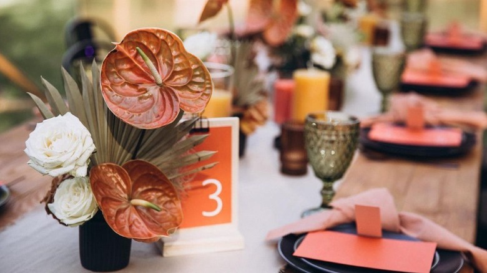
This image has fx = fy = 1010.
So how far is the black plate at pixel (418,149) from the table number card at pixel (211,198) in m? 0.67 meters
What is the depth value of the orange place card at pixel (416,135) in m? 2.24 meters
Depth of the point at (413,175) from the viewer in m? 2.05 meters
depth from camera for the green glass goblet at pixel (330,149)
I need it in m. 1.73 meters
